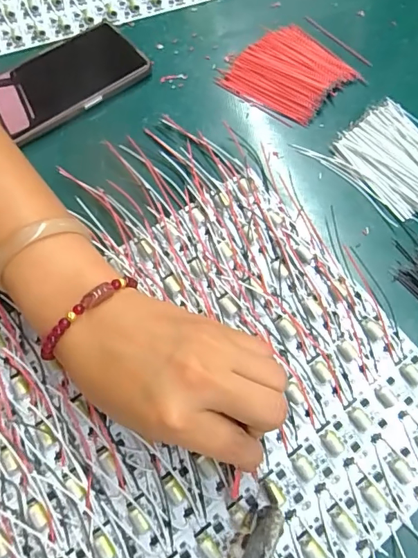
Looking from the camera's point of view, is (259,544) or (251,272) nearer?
(259,544)

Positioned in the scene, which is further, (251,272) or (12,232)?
(251,272)

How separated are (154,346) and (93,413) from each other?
0.283 feet

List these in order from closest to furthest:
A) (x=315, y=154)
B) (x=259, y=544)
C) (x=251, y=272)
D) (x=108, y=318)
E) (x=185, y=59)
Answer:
(x=259, y=544) → (x=108, y=318) → (x=251, y=272) → (x=315, y=154) → (x=185, y=59)

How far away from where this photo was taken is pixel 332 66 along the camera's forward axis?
390 mm

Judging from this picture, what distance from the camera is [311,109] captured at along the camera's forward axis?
1.241 ft

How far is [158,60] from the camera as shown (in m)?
0.413

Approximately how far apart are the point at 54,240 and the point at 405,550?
262mm

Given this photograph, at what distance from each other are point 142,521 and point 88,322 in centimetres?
11.6

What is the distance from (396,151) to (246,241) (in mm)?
142

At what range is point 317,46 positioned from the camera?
0.403 meters

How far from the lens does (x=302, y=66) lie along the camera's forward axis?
15.32 inches

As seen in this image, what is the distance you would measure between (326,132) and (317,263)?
0.122 meters

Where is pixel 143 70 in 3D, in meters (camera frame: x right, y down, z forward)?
(-0.058, -0.185, 0.399)

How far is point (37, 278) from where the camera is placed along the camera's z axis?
0.259 metres

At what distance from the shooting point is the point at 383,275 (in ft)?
1.066

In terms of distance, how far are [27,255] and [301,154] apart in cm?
22.5

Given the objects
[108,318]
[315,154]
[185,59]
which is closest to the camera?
[108,318]

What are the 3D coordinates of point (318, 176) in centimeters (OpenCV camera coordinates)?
(8.8, -8.2, 35.9)

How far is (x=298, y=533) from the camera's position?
26.9cm

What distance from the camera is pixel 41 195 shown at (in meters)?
0.284

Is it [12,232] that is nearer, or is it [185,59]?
[12,232]

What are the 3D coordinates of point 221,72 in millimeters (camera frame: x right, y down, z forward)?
(11, -186, 403)
